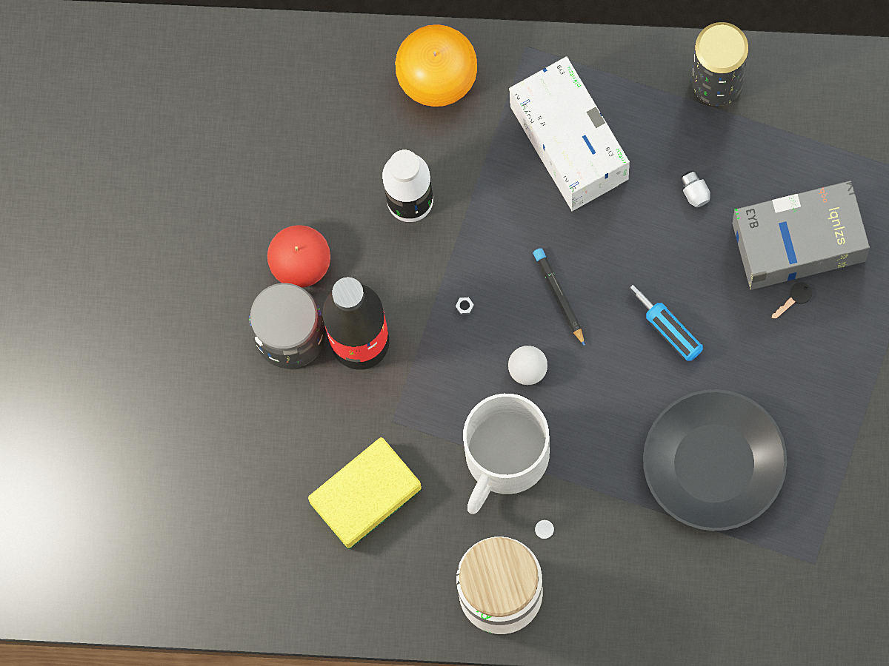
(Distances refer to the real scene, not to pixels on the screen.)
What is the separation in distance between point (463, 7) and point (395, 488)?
993 mm

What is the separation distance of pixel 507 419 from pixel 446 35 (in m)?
0.397

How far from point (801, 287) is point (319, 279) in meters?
0.491

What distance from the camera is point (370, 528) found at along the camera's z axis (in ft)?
13.342

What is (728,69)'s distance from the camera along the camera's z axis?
158.87 inches

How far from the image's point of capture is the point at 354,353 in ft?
13.244

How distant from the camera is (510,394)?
13.156ft

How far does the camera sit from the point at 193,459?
4.105m

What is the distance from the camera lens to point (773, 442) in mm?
4071

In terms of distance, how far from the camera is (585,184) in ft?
13.358

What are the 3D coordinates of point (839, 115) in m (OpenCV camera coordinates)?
(0.407, -0.224, 4.158)

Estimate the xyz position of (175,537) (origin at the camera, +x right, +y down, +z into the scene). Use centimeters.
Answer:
(-27.2, 20.7, 408.9)

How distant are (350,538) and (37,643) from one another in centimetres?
33.5

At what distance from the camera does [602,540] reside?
4075 millimetres
